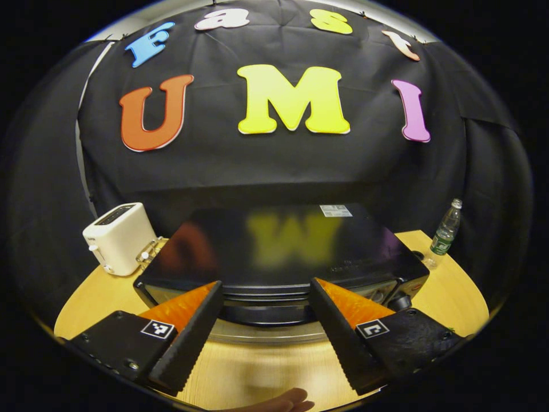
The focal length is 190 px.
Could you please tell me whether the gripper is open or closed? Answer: The gripper is open.
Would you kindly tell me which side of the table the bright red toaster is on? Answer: The toaster is white, on the left.
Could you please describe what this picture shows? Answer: A fisheye view shows a two-fingered gripper in front of a wooden table holding a large glossy black box-shaped object, a white toaster and a clear bottle, with colourful letters spelling "Fast UMI" on a black curtain behind.
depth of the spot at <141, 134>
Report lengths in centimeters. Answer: ~43.7 centimeters
